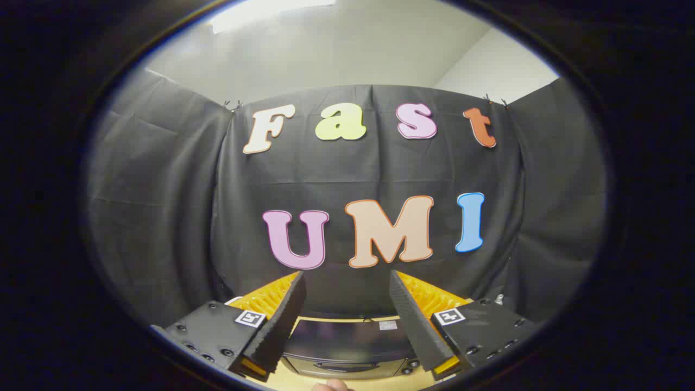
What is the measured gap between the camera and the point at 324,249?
66.5cm

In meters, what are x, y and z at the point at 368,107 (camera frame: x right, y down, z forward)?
(0.079, -0.526, 0.739)

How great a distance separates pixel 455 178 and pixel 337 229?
572mm

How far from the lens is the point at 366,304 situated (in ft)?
2.116

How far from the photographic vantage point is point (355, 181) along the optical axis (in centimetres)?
69.3

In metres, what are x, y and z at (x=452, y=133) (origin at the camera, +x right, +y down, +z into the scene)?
(0.499, -0.394, 0.718)

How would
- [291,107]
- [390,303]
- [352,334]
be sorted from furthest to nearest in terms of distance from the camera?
[291,107]
[390,303]
[352,334]

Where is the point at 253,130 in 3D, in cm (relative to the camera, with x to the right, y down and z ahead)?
(-51.5, -43.4, 76.1)

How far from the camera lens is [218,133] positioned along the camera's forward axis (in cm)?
72.2

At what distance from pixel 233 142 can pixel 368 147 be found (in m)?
0.709

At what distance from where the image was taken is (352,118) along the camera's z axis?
0.739 metres

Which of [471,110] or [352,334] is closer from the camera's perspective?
[352,334]

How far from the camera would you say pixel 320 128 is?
0.741 m

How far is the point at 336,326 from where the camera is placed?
54.3 cm

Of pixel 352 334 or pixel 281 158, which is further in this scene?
pixel 281 158

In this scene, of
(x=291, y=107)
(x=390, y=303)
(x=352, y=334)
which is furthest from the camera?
(x=291, y=107)

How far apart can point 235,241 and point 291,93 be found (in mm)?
945

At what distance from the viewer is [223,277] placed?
66.7 cm

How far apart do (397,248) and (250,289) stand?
2.366ft

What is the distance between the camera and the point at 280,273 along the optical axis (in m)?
0.664

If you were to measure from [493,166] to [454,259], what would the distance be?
58.4 cm

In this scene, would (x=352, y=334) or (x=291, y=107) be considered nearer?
(x=352, y=334)

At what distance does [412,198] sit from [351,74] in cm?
106.2
